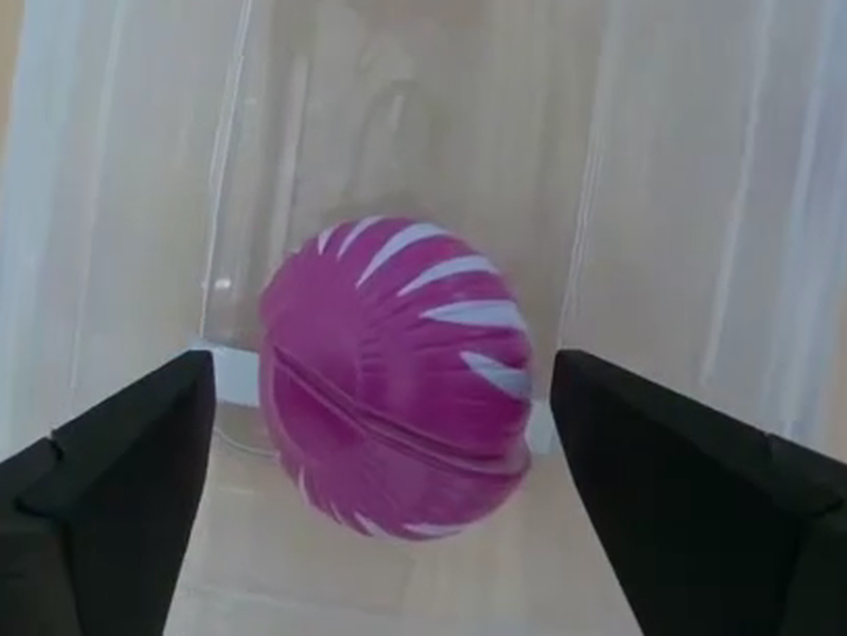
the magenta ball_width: 46 millimetres
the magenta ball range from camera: 104 millimetres
